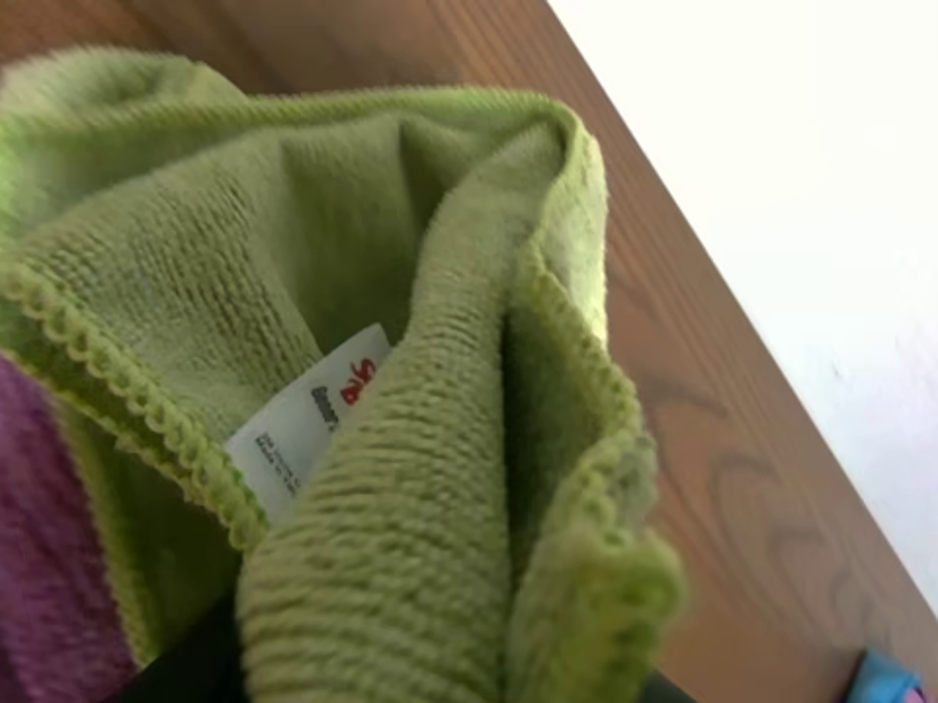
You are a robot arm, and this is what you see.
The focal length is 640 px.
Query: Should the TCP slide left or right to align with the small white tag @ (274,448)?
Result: Hmm, left.
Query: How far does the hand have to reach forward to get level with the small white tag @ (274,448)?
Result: Approx. 1.0 cm.
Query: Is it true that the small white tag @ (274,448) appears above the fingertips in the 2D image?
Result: Yes.
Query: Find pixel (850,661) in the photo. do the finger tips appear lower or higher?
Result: The finger tips are higher in the photo.
